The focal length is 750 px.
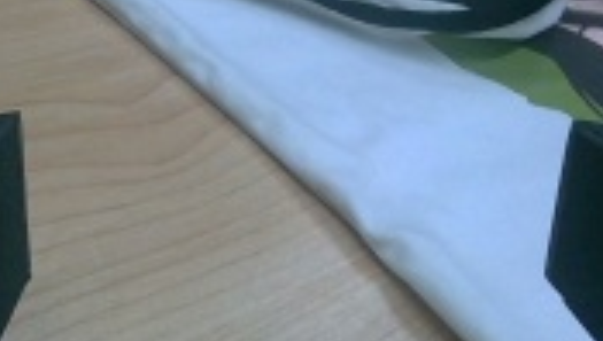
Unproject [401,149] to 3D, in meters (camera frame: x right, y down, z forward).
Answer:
(0.026, -0.006, 0.201)

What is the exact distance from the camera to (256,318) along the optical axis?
15.7cm

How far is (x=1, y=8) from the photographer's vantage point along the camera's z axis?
0.730 ft

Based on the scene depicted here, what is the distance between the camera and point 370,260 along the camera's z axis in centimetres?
17.5

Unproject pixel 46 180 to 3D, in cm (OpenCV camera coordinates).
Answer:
(-6.0, 0.3, 17.2)

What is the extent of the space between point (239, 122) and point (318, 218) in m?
0.04

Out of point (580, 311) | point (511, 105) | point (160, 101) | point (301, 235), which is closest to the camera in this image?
point (580, 311)

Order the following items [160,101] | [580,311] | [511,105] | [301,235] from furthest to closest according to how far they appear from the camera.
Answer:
1. [511,105]
2. [160,101]
3. [301,235]
4. [580,311]

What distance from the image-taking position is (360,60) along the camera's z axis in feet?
0.76

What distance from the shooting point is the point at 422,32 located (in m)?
0.24

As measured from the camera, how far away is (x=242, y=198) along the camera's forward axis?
0.18 m

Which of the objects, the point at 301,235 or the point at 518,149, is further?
the point at 518,149

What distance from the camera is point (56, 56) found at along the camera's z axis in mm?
209

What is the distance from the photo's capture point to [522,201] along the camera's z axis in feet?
0.64

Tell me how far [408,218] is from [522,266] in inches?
1.06

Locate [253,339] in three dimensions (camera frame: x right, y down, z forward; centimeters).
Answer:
(-1.0, 3.3, 15.3)

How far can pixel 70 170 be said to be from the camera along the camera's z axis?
17.6 centimetres

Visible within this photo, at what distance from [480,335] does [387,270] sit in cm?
2.4

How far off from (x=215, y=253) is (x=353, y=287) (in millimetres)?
31

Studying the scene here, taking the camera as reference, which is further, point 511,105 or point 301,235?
point 511,105

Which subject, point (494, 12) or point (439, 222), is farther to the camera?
point (494, 12)

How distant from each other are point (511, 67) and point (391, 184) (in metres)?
0.08
